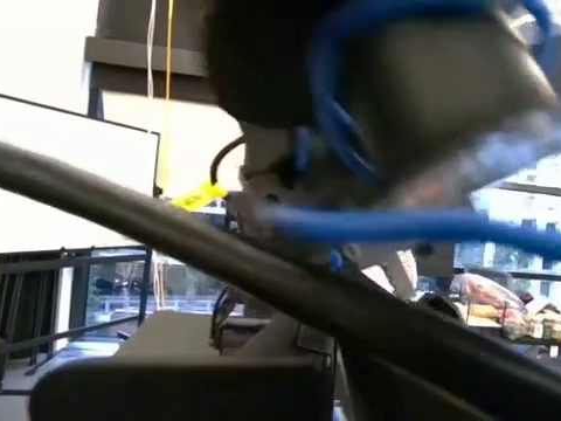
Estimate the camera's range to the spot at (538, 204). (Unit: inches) Around 133.3 inches.
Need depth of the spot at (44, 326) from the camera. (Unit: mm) It's 2607 millimetres away.
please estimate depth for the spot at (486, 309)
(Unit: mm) The camera is 1983 millimetres from the spot at (486, 309).
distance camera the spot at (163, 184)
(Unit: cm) Its depth is about 305.0 centimetres.
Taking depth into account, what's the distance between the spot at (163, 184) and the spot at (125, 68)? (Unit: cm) Estimated: 96.8 centimetres.
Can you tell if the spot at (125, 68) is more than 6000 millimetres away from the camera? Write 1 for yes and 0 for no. 0
